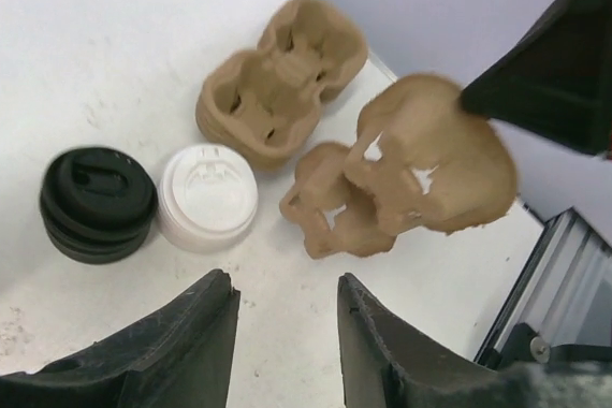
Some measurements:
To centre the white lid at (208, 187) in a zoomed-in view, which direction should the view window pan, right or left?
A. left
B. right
A
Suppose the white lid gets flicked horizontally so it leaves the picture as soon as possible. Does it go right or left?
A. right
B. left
B
